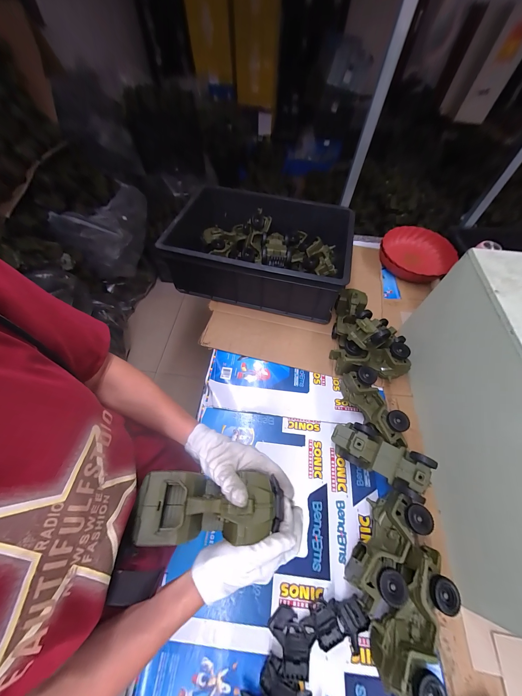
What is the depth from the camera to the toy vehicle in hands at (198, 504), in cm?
31.4
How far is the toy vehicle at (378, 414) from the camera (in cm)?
55.7
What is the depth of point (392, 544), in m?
0.387
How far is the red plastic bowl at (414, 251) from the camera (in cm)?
84.7
